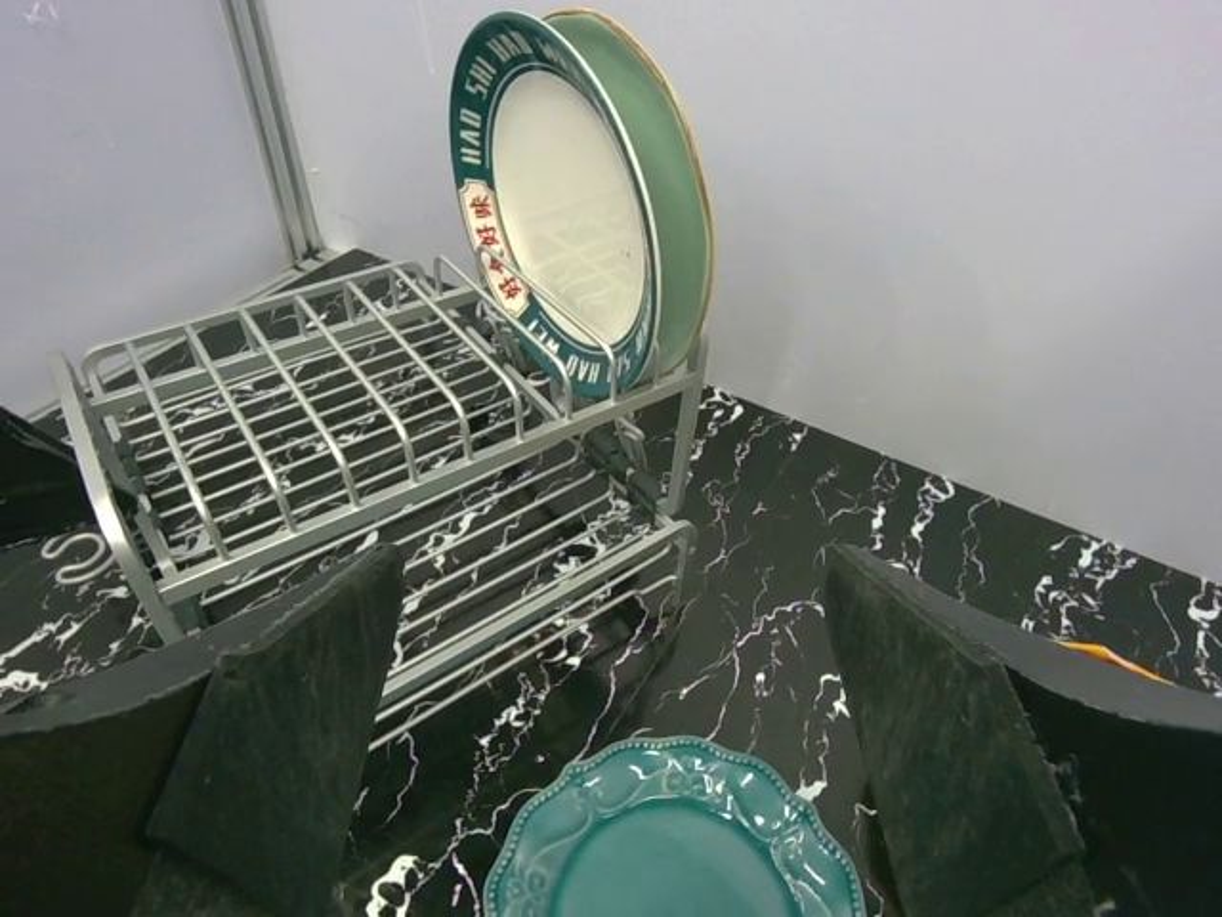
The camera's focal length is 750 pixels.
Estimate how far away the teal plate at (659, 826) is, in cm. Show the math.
True span: about 17.7 cm
Edge pixels: (512, 827), (821, 827)
Apparent span = 821 - 512 = 309 px
Distance = focal length * true span / apparent span = 750 * 17.7 / 309 = 43.0 cm
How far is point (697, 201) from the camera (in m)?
0.341
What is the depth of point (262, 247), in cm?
90.3
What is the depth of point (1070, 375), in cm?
57.2
